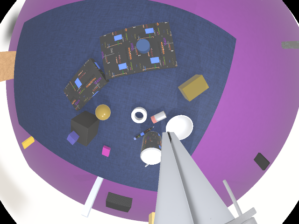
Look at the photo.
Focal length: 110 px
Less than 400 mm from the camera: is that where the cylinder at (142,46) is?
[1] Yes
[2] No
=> [1]
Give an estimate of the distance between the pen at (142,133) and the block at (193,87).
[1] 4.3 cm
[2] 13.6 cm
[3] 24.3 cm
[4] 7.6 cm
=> [3]
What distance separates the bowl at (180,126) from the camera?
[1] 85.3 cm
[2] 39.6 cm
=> [2]
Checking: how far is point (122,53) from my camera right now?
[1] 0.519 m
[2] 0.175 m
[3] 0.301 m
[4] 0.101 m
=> [3]
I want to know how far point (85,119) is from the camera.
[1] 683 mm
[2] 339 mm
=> [2]
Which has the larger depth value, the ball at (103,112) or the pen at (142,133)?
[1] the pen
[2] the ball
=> [1]
